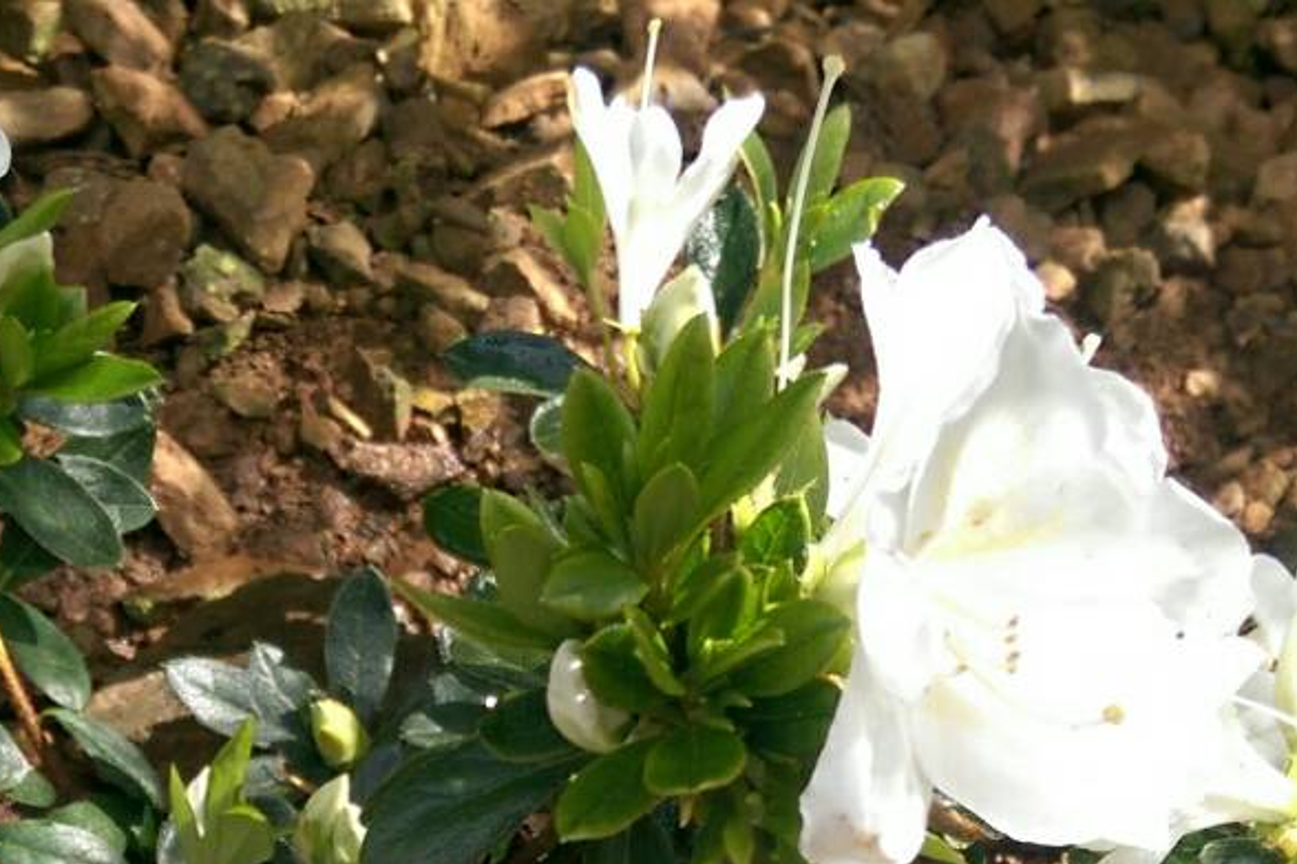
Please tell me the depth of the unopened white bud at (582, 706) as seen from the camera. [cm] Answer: Close to 42.5 cm.
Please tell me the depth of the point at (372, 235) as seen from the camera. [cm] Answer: Close to 71.5 cm.
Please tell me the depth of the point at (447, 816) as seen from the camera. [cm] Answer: Close to 46.6 cm.
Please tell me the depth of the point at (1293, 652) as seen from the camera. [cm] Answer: Close to 46.8 cm.
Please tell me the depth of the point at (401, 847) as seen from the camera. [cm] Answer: Close to 46.5 cm.
